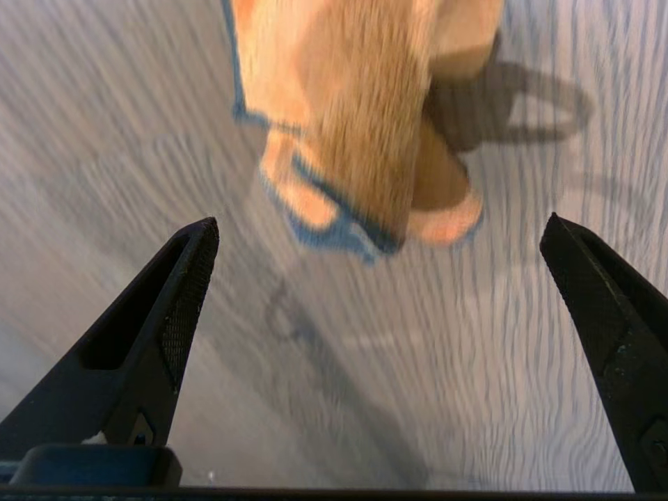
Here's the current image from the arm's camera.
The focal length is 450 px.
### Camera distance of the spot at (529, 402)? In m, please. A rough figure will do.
Roughly 0.34 meters.

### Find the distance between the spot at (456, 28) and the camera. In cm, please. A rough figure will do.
Approximately 15 centimeters.

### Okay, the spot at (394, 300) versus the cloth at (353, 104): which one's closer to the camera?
It looks like the cloth at (353, 104) is nearer.

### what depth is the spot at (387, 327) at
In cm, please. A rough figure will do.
About 30 centimeters from the camera.

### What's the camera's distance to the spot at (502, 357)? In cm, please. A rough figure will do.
That's 31 centimeters.

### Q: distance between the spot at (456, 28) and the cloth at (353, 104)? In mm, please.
They're about 54 millimeters apart.

